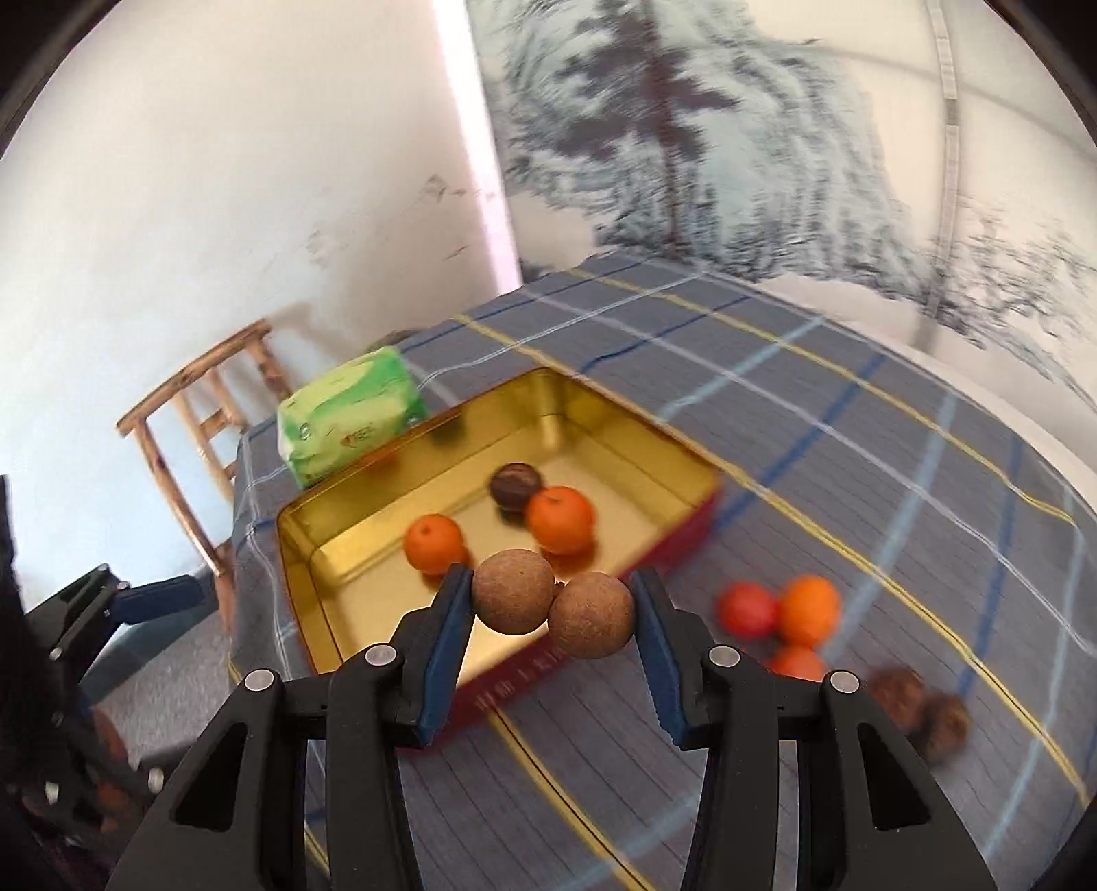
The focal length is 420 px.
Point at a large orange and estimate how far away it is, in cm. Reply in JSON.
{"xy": [557, 515], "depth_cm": 23.7}
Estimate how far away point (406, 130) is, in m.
0.75
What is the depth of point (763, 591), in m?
0.19
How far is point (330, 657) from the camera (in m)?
0.19
